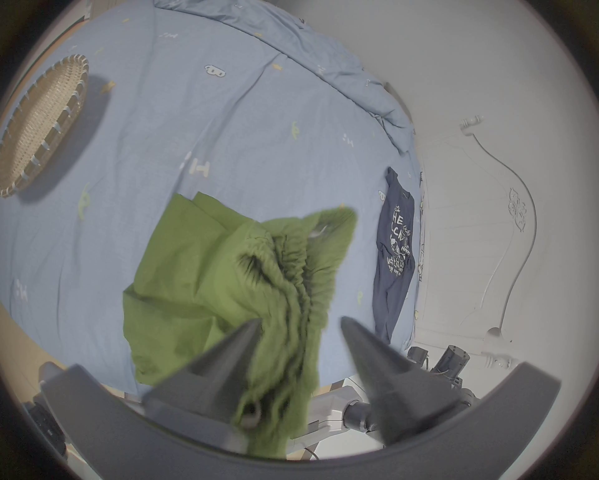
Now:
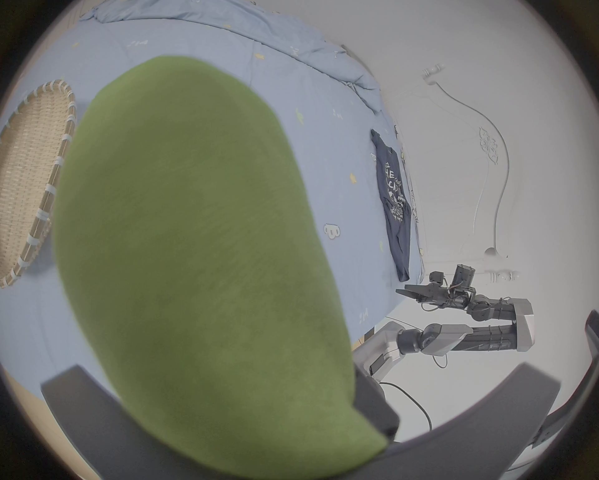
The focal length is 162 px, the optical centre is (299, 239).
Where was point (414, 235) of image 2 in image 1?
[412, 294]
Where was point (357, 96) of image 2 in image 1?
[384, 130]
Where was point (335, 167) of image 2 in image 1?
[322, 192]
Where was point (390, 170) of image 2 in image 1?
[400, 215]
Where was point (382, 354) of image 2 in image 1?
[318, 421]
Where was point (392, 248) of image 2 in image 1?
[376, 303]
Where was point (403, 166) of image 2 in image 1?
[419, 215]
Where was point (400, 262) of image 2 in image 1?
[382, 322]
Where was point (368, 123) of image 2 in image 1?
[387, 160]
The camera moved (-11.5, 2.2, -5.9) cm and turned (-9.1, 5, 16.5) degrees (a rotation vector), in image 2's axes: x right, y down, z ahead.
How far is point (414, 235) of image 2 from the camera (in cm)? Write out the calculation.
In image 1: (412, 294)
Lens distortion: too large to triangulate
Estimated depth ≈ 77.9 cm
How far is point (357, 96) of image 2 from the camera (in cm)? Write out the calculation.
In image 1: (384, 130)
Lens distortion: too large to triangulate
Estimated depth ≈ 62.4 cm
